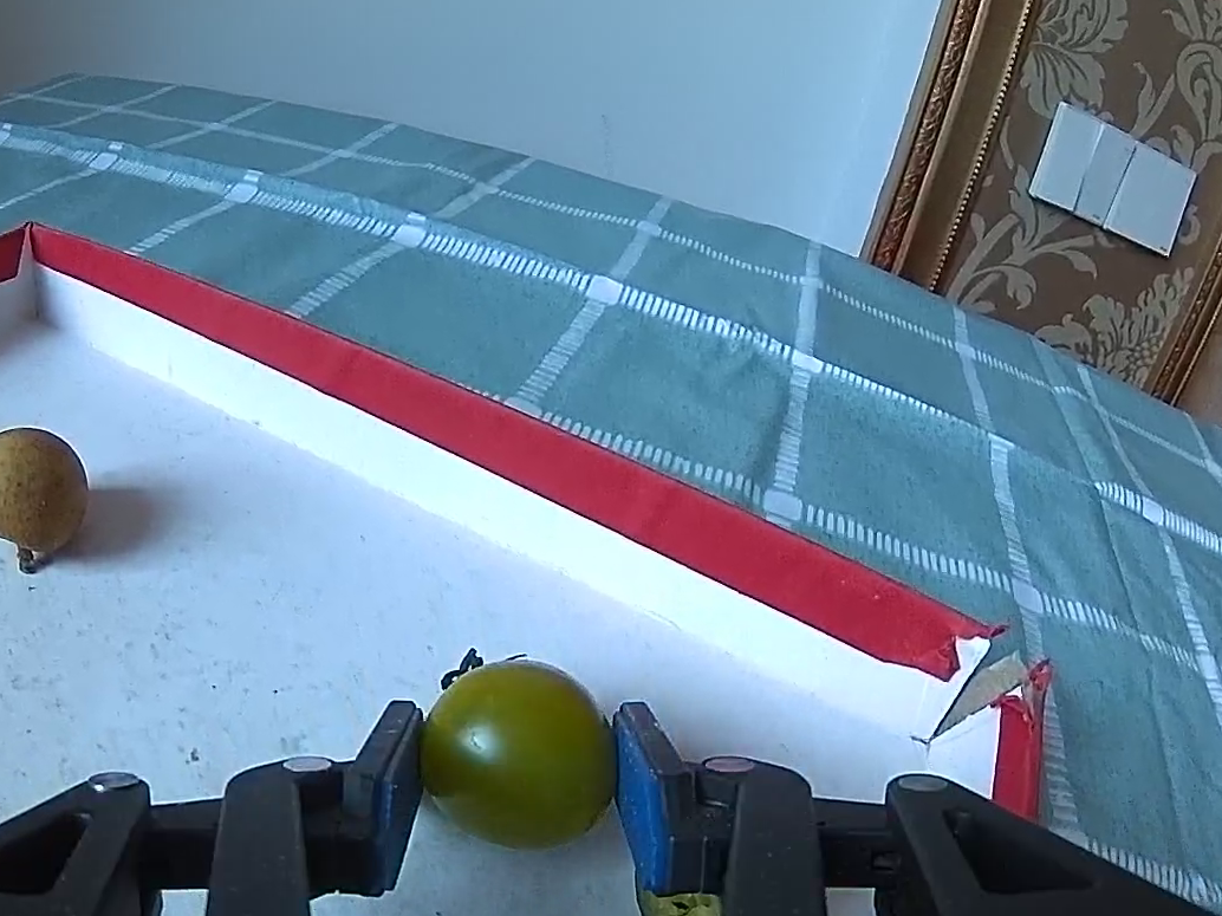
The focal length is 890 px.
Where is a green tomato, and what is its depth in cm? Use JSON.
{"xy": [518, 757], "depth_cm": 12.8}
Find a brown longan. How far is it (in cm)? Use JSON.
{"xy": [27, 485], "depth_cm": 17.6}
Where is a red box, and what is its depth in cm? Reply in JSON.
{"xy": [409, 405], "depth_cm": 22.3}
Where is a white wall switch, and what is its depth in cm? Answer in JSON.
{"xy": [1115, 183], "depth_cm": 60.5}
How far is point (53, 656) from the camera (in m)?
0.169
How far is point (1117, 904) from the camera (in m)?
0.057
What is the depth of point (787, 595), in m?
0.199
